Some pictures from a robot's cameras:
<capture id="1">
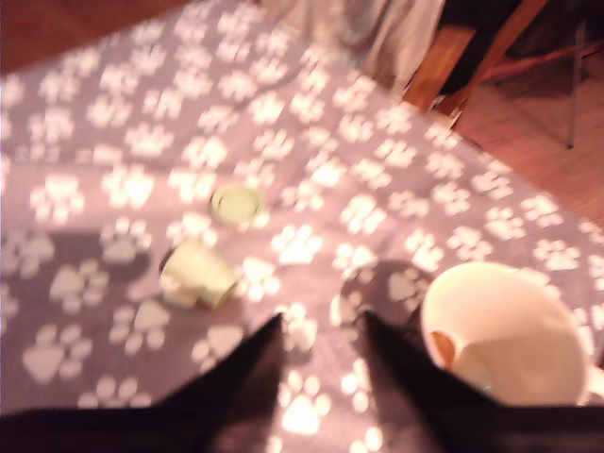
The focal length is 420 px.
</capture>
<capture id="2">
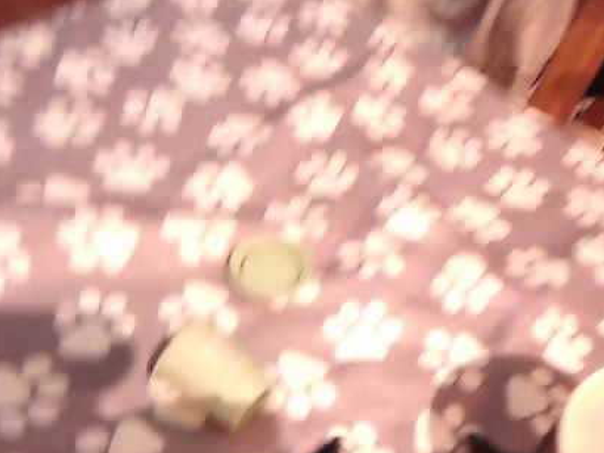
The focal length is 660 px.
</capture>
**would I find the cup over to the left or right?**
left

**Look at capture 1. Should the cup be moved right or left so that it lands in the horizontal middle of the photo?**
right

